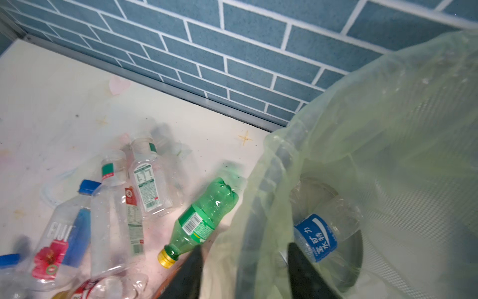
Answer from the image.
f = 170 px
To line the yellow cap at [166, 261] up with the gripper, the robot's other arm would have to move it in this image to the right.
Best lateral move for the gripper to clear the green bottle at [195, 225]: right.
